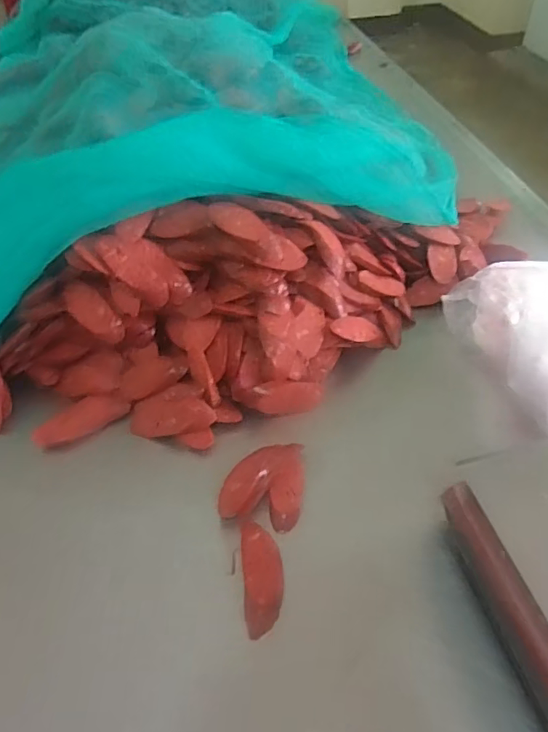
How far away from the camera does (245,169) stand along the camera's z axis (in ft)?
2.137

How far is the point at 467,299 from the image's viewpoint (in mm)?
684

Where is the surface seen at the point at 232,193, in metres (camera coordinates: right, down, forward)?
(-0.051, -0.216, 0.658)

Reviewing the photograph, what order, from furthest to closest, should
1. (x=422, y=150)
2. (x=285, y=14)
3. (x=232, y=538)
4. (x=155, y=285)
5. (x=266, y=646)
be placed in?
(x=285, y=14) → (x=422, y=150) → (x=155, y=285) → (x=232, y=538) → (x=266, y=646)

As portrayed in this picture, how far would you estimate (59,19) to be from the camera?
164.5cm

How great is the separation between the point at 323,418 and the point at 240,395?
0.336 feet

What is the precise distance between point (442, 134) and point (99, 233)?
801mm

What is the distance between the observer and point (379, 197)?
2.313 feet

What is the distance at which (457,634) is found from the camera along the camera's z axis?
0.459 m

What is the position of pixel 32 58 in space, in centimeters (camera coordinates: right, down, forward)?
(-67.3, -85.5, 146.6)

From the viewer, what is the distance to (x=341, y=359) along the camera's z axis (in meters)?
0.682

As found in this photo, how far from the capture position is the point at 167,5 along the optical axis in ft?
5.216

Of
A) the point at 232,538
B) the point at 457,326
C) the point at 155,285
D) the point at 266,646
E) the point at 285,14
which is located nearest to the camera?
the point at 266,646

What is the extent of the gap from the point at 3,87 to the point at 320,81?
831 mm

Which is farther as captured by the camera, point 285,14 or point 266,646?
point 285,14

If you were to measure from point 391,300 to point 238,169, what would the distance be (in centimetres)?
26.5

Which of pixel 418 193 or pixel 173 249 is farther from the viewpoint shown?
pixel 418 193

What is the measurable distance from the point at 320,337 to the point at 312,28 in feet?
4.619

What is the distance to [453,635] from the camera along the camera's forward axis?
0.458 m

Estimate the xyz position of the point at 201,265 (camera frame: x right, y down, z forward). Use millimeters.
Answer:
(-87, -121, 635)

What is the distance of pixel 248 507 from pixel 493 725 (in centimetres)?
27.1

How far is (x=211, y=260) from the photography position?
2.061 ft
